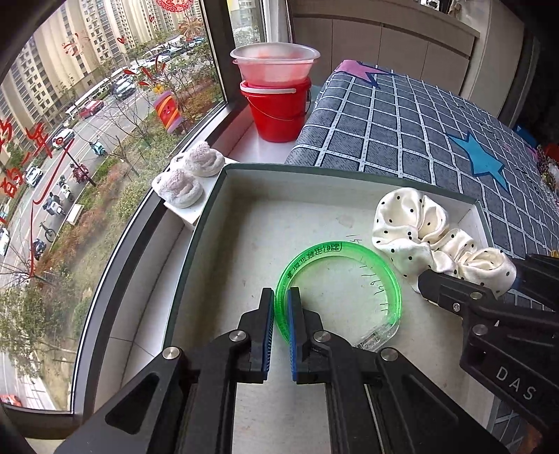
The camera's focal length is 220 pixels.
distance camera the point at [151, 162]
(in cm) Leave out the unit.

67.1

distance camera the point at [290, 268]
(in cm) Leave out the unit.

12.8

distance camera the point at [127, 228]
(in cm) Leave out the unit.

63.6

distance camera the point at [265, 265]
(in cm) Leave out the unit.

14.2

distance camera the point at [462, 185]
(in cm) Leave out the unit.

17.1

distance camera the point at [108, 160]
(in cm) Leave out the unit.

48.3

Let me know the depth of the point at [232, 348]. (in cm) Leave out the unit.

7.2

